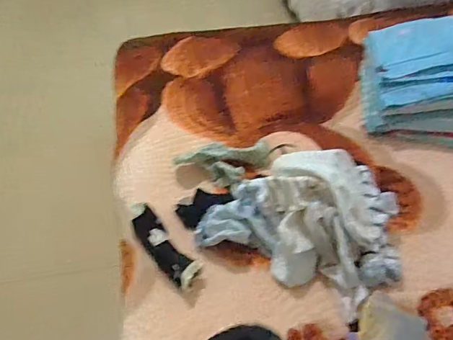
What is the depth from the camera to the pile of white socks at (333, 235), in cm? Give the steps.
Edges: (349, 154), (349, 318)
Physical span across the line of sight ≈ 28.4 cm
Apparent span = 318 − 154 = 164 px
Focal length ≈ 440 px
Depth = focal length × physical span / apparent span = 440 × 28.4 / 164 = 76.2 cm
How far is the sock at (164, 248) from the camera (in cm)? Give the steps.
Edges: (132, 209), (193, 280)
Physical span across the line of sight ≈ 16.4 cm
Apparent span = √((193 − 132)² + (280 − 209)²) = 94 px
Depth = focal length × physical span / apparent span = 440 × 16.4 / 94 = 76.8 cm
